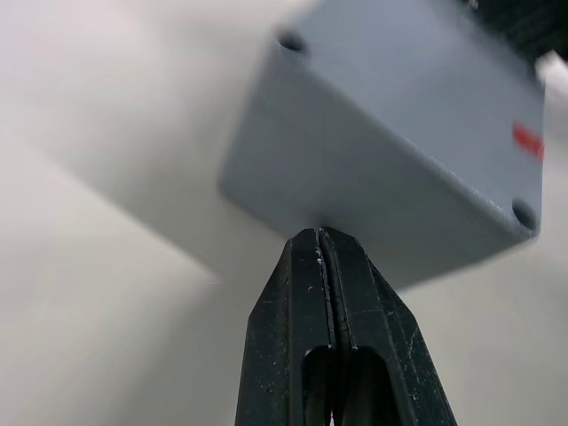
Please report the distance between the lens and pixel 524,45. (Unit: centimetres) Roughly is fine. 12
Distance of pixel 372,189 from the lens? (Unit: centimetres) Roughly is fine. 8
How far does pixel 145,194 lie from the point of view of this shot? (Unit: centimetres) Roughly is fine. 10
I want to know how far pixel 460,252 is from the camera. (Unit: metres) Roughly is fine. 0.08
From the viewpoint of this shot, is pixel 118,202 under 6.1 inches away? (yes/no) Yes
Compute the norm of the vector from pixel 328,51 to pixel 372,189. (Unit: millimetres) 30
